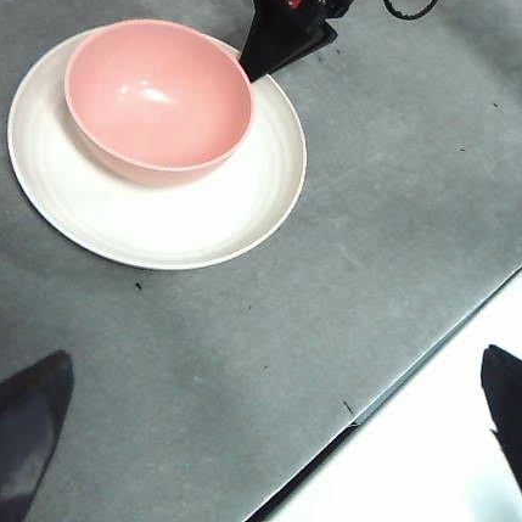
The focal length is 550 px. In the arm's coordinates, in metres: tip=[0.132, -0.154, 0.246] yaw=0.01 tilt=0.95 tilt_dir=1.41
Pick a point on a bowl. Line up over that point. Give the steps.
Bowl: pixel (157, 94)
Going straight down, the gripper lands at: (186, 500)
Gap right in the image ≈ -0.050 m
Gap up in the image ≈ 0.279 m
Image right, in the arm's axes = (cos(yaw), sin(yaw)) = (cos(0.01), sin(0.01)) = (1.000, 0.010)
Image up, in the arm's axes = (-sin(yaw), cos(yaw)) = (-0.010, 1.000)
Move = gap right × image right + gap up × image up = -0.050 × (1.000, 0.010) + 0.279 × (-0.010, 1.000) = (-0.053, 0.279) m
Target = tip + move = (0.132, -0.154) + (-0.053, 0.279) = (0.079, 0.125) m
Distance to move = √((-0.053)² + 0.279²) = 0.284 m
Lined up before the move (within 0.02 m)? 0.284 ≥ 0.02, so no
